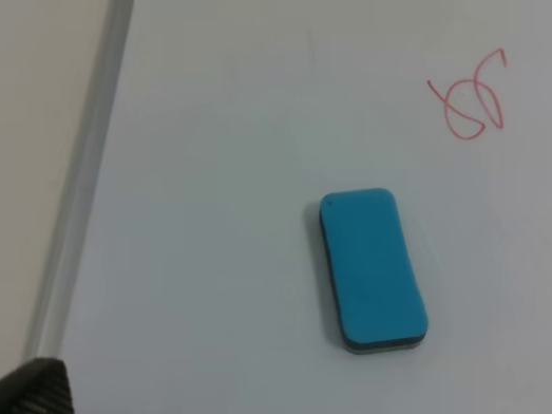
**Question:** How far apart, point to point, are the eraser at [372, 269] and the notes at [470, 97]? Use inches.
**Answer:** distance from the eraser at [372, 269] to the notes at [470, 97] is roughly 6.5 in

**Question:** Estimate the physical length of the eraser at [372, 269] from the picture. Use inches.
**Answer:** The longest visible dimension of the eraser at [372, 269] is 4.1 in.

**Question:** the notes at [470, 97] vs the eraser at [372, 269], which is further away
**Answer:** Of the notes at [470, 97] and the eraser at [372, 269], the more remote from the camera is the notes.

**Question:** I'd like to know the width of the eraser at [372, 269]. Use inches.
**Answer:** Edge to edge, the eraser at [372, 269] spans 1.9 in.

